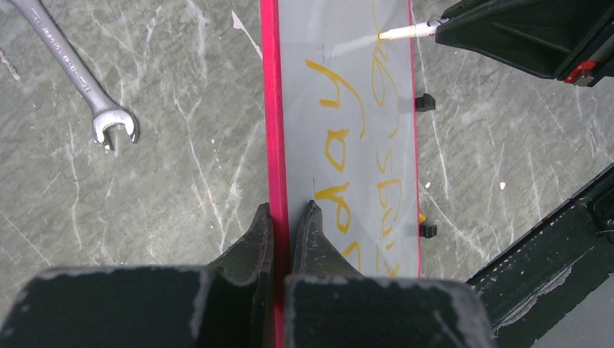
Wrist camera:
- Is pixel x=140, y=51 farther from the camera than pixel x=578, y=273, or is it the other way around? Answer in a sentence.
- It's pixel x=578, y=273.
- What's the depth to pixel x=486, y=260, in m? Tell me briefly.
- 0.403 m from the camera.
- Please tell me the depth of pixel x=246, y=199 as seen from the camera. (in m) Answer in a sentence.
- I'd estimate 0.354 m.
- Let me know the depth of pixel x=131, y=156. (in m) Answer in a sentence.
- That's 0.334 m.
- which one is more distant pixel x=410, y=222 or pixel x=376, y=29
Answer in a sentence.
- I think pixel x=410, y=222.
